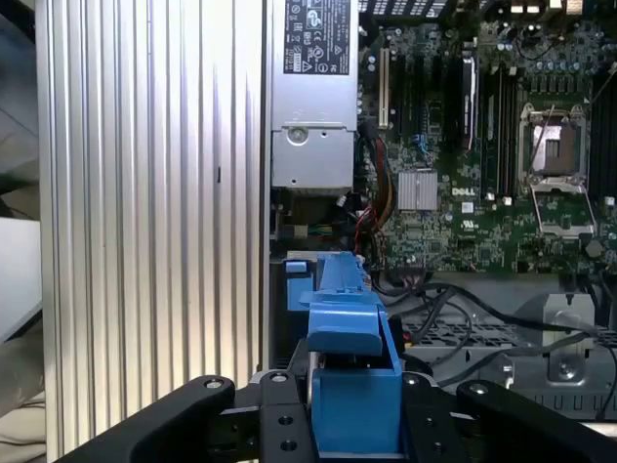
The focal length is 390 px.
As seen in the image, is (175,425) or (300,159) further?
(300,159)

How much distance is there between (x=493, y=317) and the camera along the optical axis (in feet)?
1.48

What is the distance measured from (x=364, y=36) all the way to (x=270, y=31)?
0.17 meters

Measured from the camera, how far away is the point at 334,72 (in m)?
0.30

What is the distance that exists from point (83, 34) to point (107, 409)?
0.46m

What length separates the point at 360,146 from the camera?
42.3 centimetres

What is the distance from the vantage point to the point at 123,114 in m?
0.46

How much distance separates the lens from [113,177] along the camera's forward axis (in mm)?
460

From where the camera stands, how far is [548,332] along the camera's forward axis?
365 millimetres

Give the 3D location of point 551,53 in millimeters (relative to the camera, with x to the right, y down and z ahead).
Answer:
(276, -202, 437)

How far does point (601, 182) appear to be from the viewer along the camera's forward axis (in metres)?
0.44

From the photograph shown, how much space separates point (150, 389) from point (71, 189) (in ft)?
0.85

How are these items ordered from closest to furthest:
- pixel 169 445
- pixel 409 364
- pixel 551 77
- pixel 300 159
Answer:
pixel 169 445 < pixel 300 159 < pixel 409 364 < pixel 551 77

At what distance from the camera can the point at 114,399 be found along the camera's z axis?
0.46 meters

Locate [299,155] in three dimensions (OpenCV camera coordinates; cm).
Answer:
(-0.7, -5.8, 29.8)

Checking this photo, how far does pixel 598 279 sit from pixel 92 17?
67.2 cm

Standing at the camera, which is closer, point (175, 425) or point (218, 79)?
point (175, 425)

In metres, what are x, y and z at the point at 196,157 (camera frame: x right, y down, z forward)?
(-0.134, -0.088, 0.465)

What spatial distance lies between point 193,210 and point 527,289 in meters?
0.41

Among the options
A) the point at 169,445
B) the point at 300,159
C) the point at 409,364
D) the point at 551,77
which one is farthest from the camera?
the point at 551,77

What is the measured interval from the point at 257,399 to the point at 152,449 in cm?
3.4

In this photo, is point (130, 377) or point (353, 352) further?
point (130, 377)

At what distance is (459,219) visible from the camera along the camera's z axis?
17.53 inches
